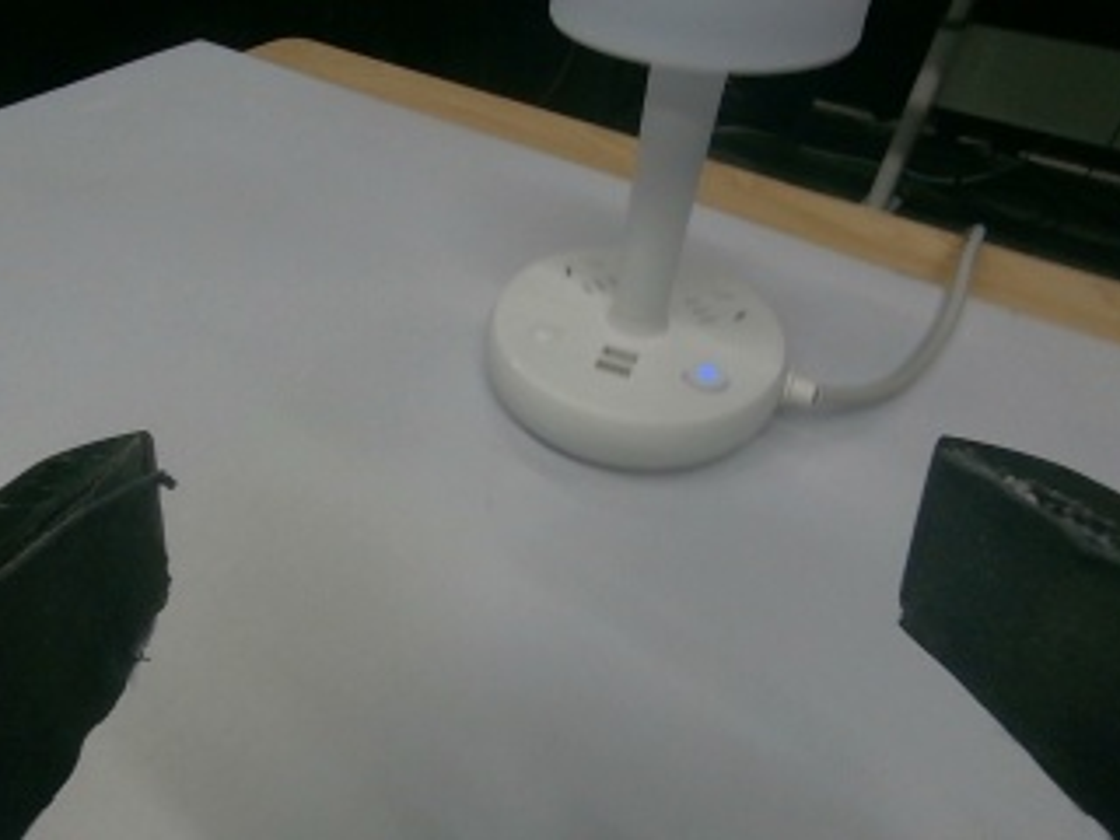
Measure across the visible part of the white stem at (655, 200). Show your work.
Actual size ~ 2.0 cm
Opposite edges: (633, 197), (691, 206)
Size in pixels = sqrt((691 - 633)**2 + (206 - 197)**2) = 59 px
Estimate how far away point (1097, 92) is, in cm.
138.2
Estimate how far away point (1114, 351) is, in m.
0.337
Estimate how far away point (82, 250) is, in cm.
39.4
